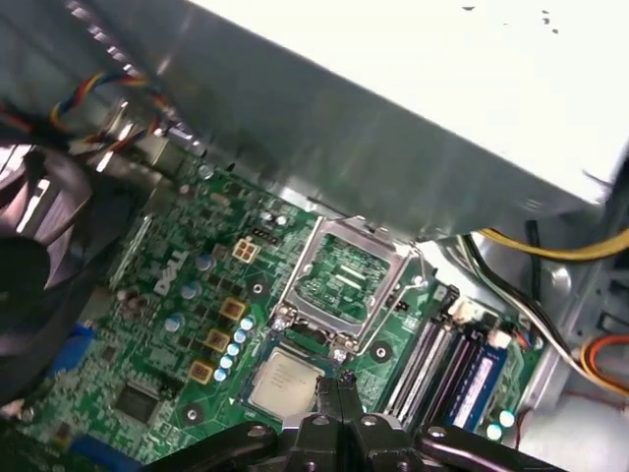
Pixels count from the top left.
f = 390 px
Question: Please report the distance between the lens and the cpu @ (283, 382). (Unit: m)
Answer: 0.204

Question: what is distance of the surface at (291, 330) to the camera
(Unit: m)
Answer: 0.209

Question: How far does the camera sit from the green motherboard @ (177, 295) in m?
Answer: 0.211

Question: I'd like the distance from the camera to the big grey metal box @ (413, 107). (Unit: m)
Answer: 0.075

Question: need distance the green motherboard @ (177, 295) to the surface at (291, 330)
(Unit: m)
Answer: 0.065

